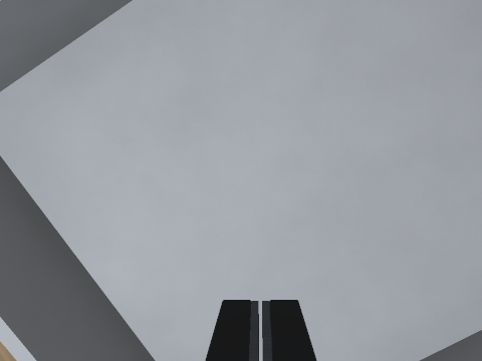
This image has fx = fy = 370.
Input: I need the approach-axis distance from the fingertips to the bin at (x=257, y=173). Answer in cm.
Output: 12
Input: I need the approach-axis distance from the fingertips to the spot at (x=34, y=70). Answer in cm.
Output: 12
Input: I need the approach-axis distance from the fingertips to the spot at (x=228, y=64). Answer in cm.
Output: 12
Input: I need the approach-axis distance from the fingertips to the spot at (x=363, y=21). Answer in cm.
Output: 12
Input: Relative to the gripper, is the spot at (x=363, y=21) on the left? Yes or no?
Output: no
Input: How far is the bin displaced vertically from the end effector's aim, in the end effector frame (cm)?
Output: 2 up
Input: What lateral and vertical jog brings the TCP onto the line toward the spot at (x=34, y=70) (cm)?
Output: 12 left, 8 up
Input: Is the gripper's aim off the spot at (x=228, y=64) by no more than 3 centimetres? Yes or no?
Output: no
